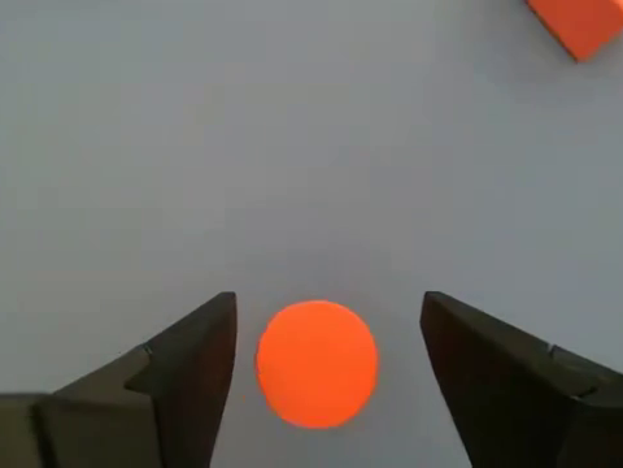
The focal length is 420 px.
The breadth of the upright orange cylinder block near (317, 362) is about 0.028m.
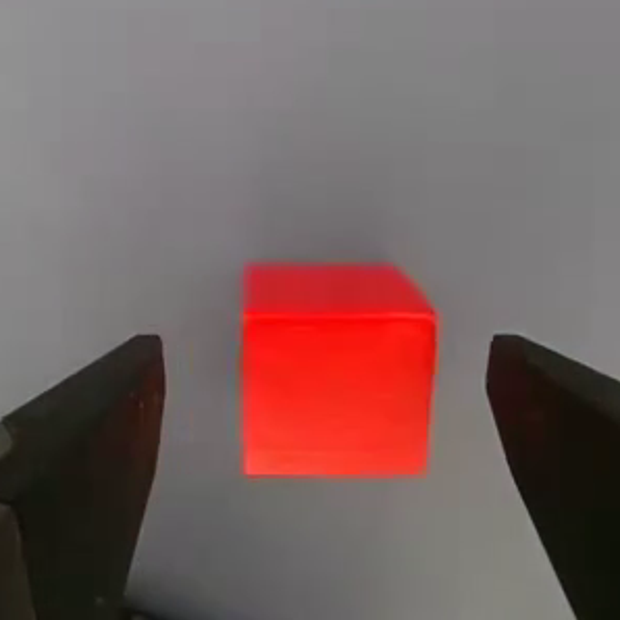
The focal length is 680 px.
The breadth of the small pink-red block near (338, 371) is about 0.030m.
